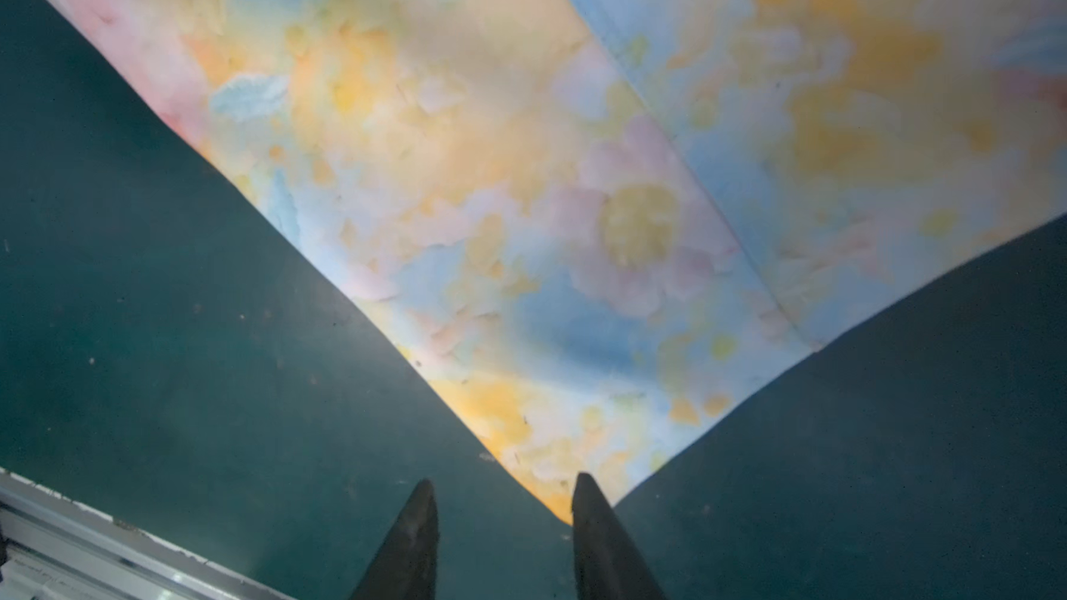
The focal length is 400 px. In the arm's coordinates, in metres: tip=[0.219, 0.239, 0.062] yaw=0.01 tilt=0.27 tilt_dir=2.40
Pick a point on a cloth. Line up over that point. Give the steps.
Cloth: at (456, 145)
Spot straight below the gripper: (533, 408)
Offset right in the image ~ -0.025 m
Offset up in the image ~ 0.079 m
Image right, in the arm's axes = (cos(yaw), sin(yaw)) = (cos(0.01), sin(0.01)) = (1.000, 0.010)
Image up, in the arm's axes = (-sin(yaw), cos(yaw)) = (-0.010, 1.000)
Move = offset right * image right + offset up * image up = -0.025 * (1.000, 0.010) + 0.079 * (-0.010, 1.000) = (-0.026, 0.079) m
Goal = tip + move = (0.219, 0.239) + (-0.026, 0.079) = (0.193, 0.318) m
Distance to move = sqrt((-0.026)**2 + 0.079**2) = 0.083 m
Lined up already (within 0.02 m)? 0.083 >= 0.02, so no
